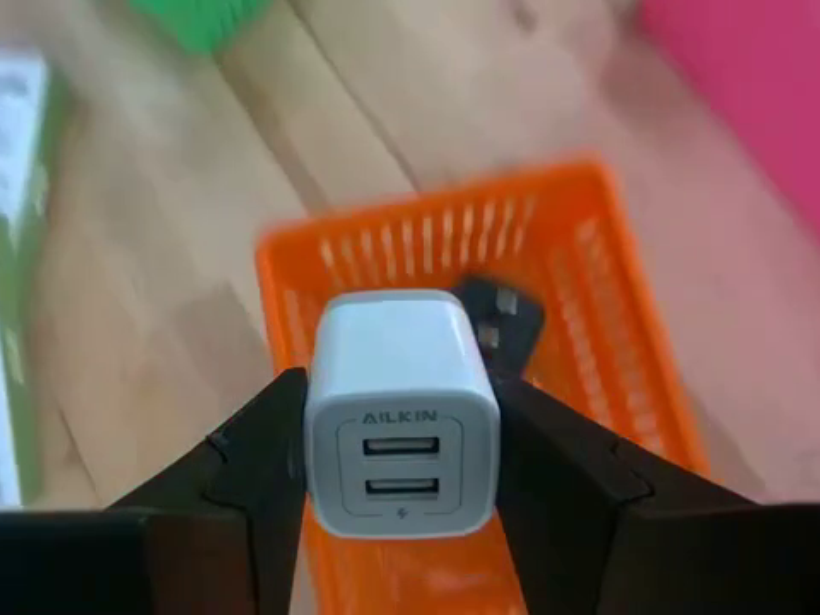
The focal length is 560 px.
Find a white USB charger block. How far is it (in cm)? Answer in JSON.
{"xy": [404, 412], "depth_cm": 8.6}
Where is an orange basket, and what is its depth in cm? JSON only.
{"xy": [612, 325], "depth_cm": 17.3}
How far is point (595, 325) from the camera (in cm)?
18.3
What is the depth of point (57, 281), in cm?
24.2
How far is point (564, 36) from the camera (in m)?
0.239
